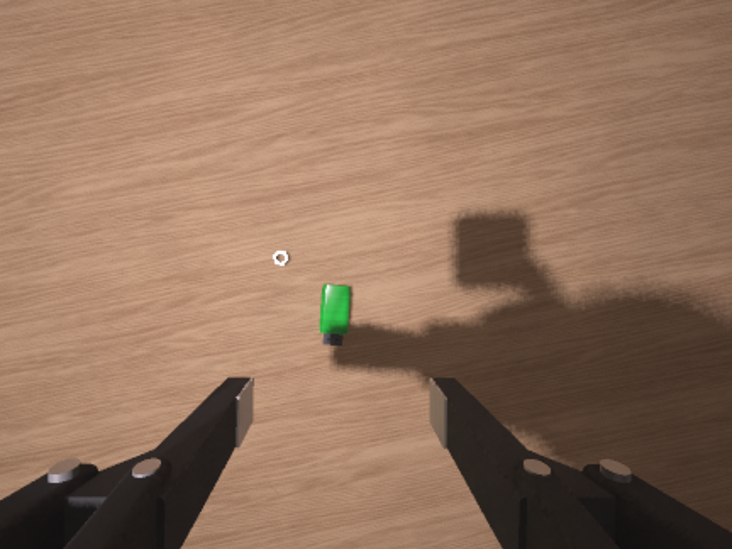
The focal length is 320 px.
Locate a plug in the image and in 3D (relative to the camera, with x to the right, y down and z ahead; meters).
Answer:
[334,312], at (-0.024, 0.027, 0.227)

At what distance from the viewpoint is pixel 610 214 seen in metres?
0.251

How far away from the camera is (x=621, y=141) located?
247 millimetres

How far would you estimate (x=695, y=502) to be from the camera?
274 millimetres

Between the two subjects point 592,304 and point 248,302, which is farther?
point 592,304

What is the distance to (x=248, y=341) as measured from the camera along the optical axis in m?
0.233

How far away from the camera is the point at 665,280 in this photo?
25.8 centimetres

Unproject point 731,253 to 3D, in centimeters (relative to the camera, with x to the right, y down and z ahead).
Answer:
(27.5, -1.7, 26.2)

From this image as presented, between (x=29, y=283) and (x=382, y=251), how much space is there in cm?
25.7

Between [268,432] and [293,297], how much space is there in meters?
0.102

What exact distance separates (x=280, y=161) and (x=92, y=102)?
0.141 metres

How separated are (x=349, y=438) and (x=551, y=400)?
0.154 meters

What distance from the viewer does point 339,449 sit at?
0.246 m

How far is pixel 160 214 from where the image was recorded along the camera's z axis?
220 millimetres

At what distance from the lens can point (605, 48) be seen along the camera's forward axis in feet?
0.788

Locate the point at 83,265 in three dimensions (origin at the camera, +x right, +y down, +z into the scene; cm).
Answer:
(-20.6, -0.7, 21.8)
